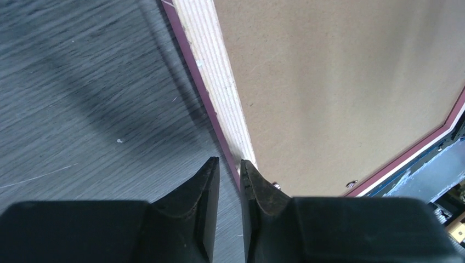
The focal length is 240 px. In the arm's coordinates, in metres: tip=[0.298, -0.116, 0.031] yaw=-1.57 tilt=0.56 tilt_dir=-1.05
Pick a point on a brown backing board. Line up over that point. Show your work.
Brown backing board: at (349, 68)
Going straight down, the gripper lands at: (216, 146)
Gap right in the picture ~ 0.109 m
Gap up in the picture ~ 0.038 m
Picture right, in the arm's axes = (cos(yaw), sin(yaw)) = (cos(-1.57), sin(-1.57)) = (0.001, -1.000)
Picture up, in the arm's axes = (-sin(yaw), cos(yaw)) = (1.000, 0.001)
Move = gap right * picture right + gap up * picture up = 0.109 * (0.001, -1.000) + 0.038 * (1.000, 0.001) = (0.038, -0.109) m
New position = tip + move = (0.298, -0.116) + (0.038, -0.109) = (0.336, -0.225) m
Distance to move = sqrt(0.038**2 + (-0.109)**2) = 0.115 m
Lined up before moving (within 0.02 m)? 0.115 >= 0.02, so no
